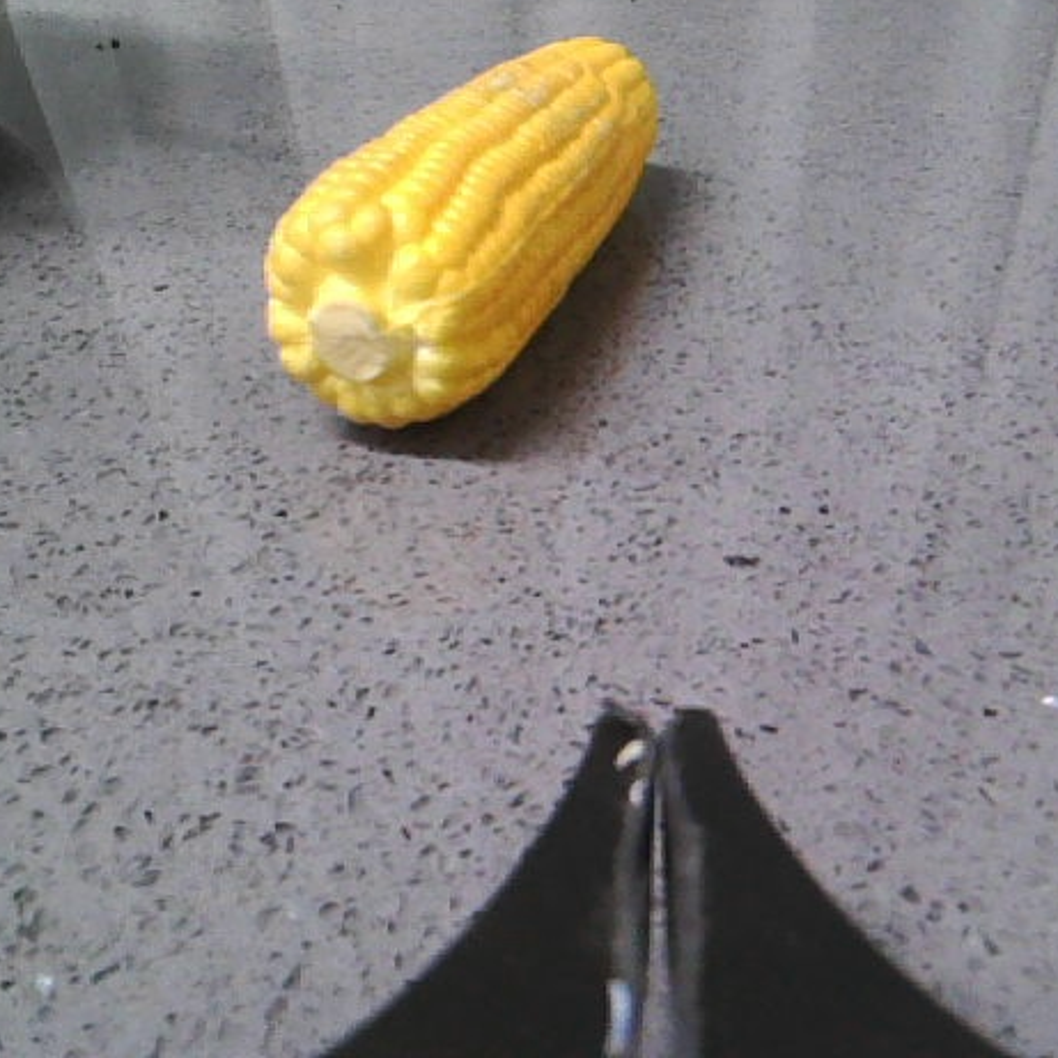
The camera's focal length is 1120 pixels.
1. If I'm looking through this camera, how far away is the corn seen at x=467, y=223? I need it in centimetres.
20.7 cm
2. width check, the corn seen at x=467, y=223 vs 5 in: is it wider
no
